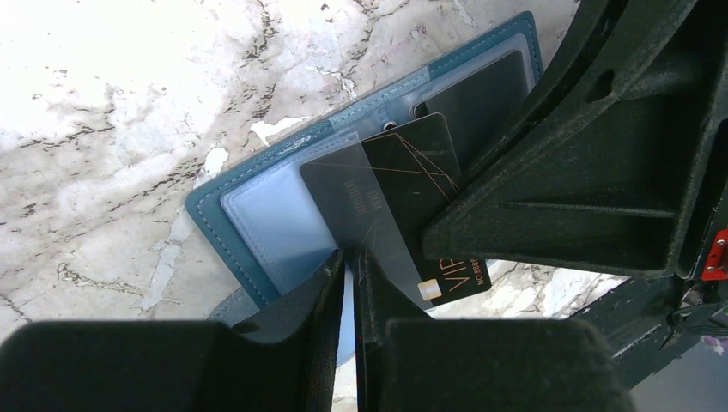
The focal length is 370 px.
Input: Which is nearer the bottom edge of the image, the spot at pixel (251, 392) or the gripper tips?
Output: The spot at pixel (251, 392).
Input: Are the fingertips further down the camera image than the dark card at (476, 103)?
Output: Yes.
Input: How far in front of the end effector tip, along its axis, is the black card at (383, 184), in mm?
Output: 17 mm.
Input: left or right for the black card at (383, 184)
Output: Right.
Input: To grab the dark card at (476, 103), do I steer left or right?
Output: Right.
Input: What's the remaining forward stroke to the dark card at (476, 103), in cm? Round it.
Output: 5 cm.
